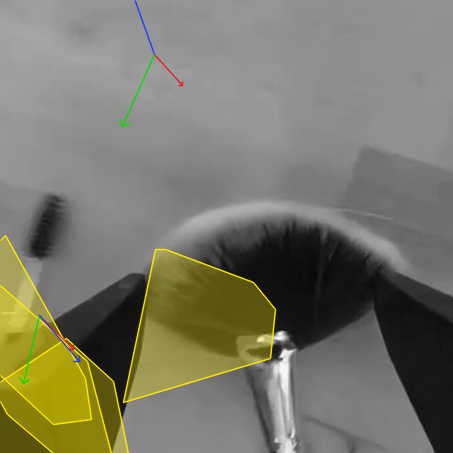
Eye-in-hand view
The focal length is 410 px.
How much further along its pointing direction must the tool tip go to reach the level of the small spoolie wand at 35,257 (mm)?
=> 35 millimetres
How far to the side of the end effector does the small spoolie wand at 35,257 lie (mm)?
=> 79 millimetres left
